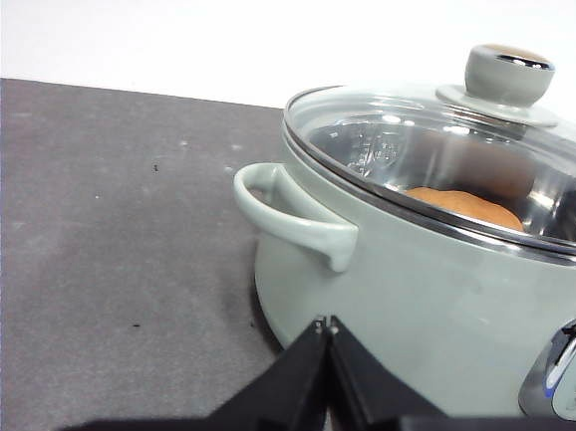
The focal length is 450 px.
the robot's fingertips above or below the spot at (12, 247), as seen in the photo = below
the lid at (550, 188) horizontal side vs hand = right
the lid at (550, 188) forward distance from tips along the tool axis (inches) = 8.6
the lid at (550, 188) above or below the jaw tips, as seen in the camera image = above
